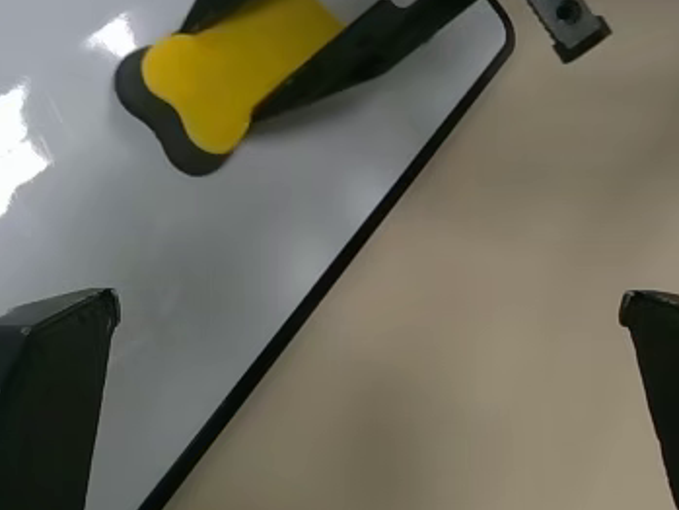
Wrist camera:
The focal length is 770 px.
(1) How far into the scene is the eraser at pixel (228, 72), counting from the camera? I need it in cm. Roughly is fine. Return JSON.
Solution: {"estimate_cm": 20}
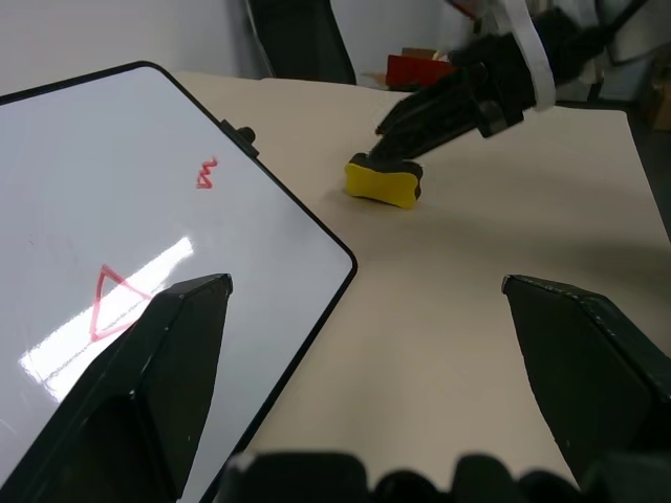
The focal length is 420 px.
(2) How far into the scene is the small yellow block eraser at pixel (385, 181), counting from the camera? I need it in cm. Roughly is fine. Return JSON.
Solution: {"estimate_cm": 36}
